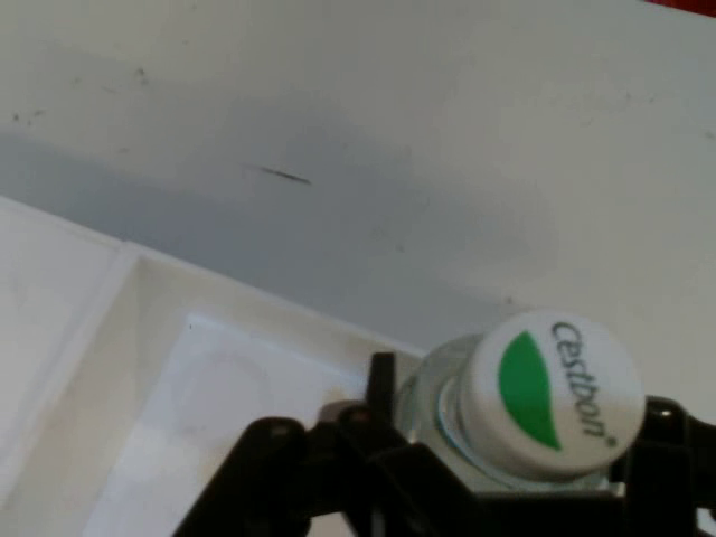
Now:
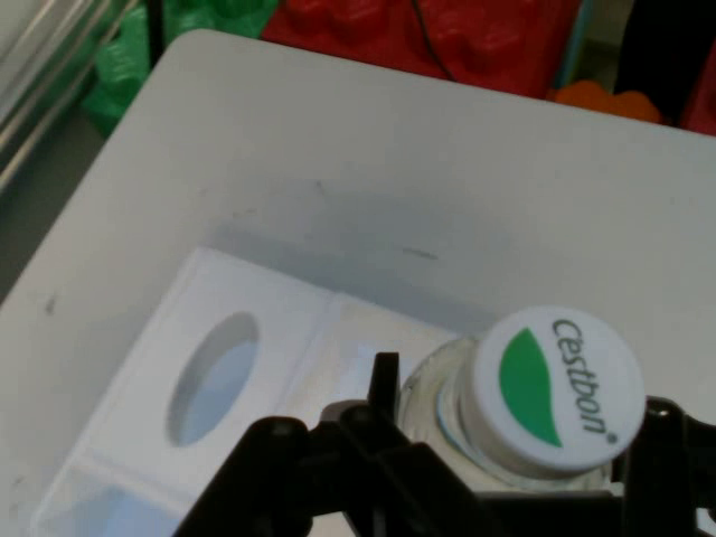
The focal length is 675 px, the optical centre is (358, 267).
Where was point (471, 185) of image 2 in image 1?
[354, 80]
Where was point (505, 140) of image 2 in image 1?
[401, 17]
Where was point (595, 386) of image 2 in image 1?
moved
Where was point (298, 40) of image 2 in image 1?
out of view
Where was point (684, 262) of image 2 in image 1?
[636, 187]
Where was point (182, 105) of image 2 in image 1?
out of view
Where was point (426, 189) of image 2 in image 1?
[292, 86]
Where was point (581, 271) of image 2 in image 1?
[500, 201]
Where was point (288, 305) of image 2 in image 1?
[46, 265]
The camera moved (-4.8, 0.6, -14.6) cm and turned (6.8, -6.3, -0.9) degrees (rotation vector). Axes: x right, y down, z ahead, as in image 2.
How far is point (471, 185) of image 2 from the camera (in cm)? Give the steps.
Same point in image 1: (354, 80)
Lens distortion: small
With the camera's turn undone = (354, 80) rotated by (-6.8, 6.3, 0.9) degrees = (430, 164)
Shift in x = 430 - 471 = -41 px
Pixels from centre = 430 - 358 = 72 px
Depth = (focal length · move right - pixels from centre · move ahead) / shift = (675 · (-4.8) - 72 · (-14.6)) / (-41) = (-3240 - (-1051.2)) / (-41) = -2188.8 / (-41) = 53.4 cm
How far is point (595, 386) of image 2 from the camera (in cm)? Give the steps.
Same point in image 1: it moved, so can't triangulate
Estimated depth ≈ 12.5 cm
